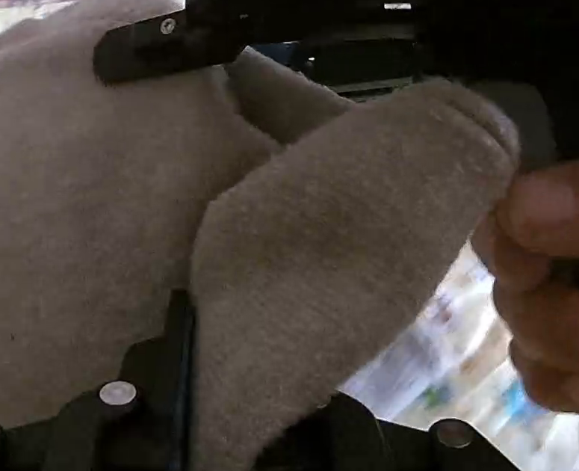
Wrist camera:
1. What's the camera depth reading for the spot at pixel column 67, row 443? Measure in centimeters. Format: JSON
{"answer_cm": 6.4}
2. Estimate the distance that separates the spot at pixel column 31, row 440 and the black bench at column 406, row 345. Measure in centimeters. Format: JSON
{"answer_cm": null}
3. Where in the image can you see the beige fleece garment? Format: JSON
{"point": [16, 208]}
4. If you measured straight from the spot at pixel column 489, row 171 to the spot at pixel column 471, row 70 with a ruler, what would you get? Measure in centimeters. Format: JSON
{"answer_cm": 2.4}
